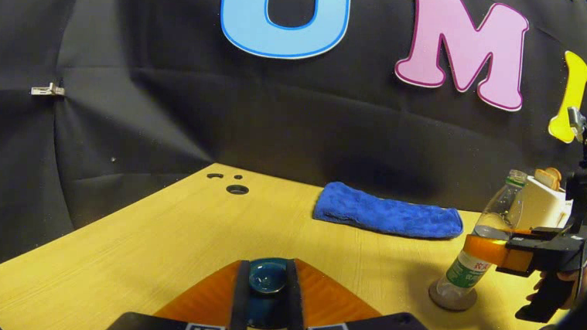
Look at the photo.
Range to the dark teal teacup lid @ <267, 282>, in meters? 0.126 meters
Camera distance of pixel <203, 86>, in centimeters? 55.0 centimeters
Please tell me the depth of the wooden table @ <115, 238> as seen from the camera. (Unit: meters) 0.298 meters
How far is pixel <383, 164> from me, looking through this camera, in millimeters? 570 millimeters
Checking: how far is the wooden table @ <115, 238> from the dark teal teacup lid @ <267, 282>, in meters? 0.321 meters
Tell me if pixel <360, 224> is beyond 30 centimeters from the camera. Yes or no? Yes
